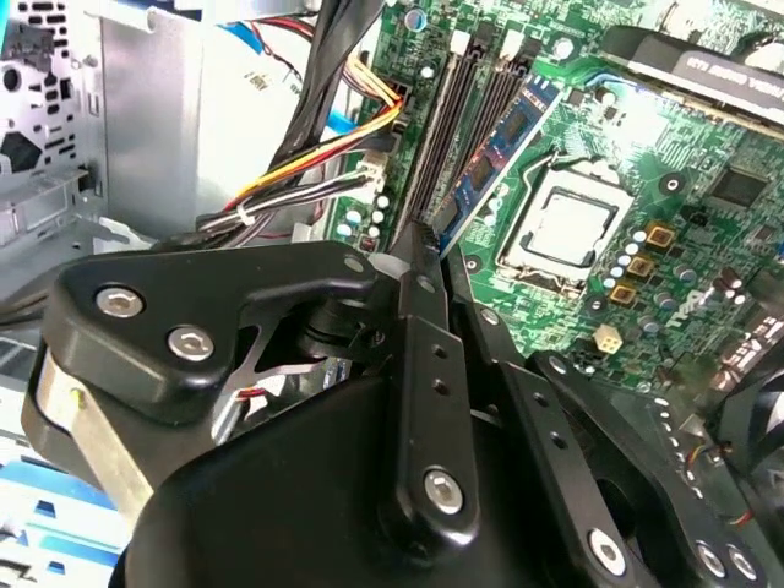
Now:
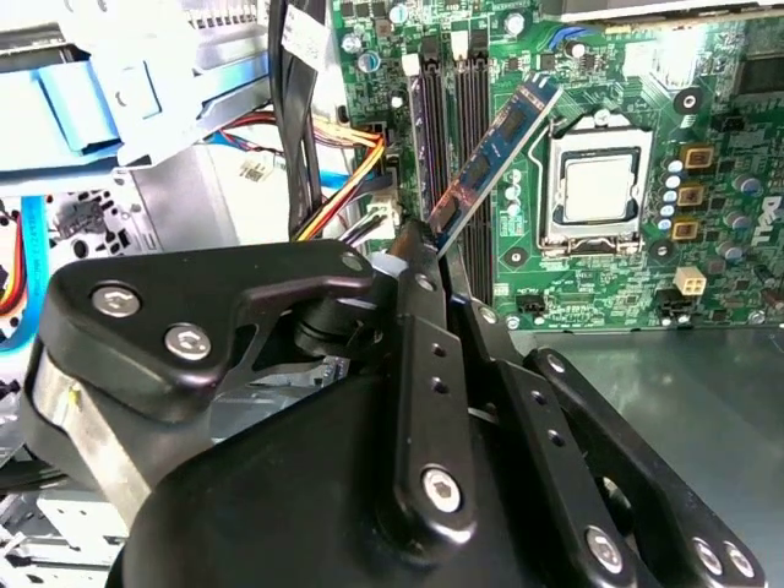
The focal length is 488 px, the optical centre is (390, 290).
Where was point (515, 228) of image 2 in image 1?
[482, 237]
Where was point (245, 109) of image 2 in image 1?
[289, 11]
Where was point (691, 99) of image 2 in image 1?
[674, 183]
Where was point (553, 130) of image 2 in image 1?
[553, 161]
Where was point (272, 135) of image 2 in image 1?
[295, 48]
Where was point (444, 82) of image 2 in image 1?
[477, 73]
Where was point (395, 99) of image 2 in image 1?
[426, 69]
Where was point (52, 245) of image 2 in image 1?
out of view
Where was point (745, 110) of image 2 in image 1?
[710, 211]
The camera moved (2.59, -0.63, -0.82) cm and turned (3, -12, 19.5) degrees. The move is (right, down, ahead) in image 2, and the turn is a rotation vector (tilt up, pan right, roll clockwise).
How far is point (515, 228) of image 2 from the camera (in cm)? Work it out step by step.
Match in image 1: (482, 237)
Lens distortion: small
Without the rotation = (482, 237) rotated by (-3, 12, -19.5) degrees = (570, 213)
Parallax in x = 570 - 515 = 55 px
Pixels from centre = 570 - 390 = 180 px
Depth = (focal length * move right - pixels from centre * move ahead) / parallax = (488 * 2.59 - 180 * (-0.82)) / 55 = (1263.92 - (-147.6)) / 55 = 1411.52 / 55 = 25.7 cm
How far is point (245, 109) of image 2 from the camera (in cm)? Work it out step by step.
Match in image 1: (289, 11)
Lens distortion: small
Without the rotation = (289, 11) rotated by (-3, 12, -19.5) degrees = (315, 83)
Parallax in x = 315 - 245 = 70 px
Pixels from centre = 315 - 390 = -75 px
Depth = (focal length * move right - pixels from centre * move ahead) / parallax = (488 * 2.59 - (-75) * (-0.82)) / 70 = (1263.92 - 61.5) / 70 = 1202.42 / 70 = 17.2 cm
